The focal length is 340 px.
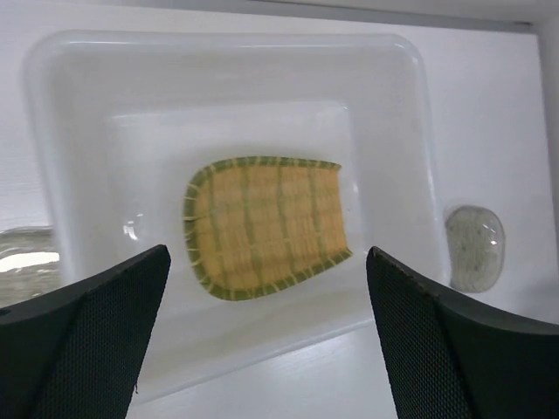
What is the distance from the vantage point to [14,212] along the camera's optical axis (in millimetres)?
356

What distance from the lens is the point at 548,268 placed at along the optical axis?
65.7cm

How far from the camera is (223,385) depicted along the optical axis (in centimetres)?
43.4

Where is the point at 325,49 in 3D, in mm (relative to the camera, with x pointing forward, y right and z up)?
(360, 48, 172)

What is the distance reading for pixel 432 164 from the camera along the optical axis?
0.411 meters

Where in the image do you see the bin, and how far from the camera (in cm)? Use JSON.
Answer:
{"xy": [393, 131], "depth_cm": 44.2}

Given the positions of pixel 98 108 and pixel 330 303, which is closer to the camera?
pixel 98 108

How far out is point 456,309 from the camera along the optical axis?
0.080m

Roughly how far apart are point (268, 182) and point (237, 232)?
0.074m

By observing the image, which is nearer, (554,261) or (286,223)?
(286,223)

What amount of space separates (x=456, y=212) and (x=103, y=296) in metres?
0.588

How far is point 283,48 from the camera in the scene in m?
0.344

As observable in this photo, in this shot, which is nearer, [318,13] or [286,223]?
[286,223]

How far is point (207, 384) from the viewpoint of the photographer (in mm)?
427

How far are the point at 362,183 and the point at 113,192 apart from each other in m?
0.331

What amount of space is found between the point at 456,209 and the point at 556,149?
0.276 metres

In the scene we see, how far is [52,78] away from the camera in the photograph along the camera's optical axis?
270mm

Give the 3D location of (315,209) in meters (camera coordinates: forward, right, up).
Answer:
(0.460, 0.048, 0.005)
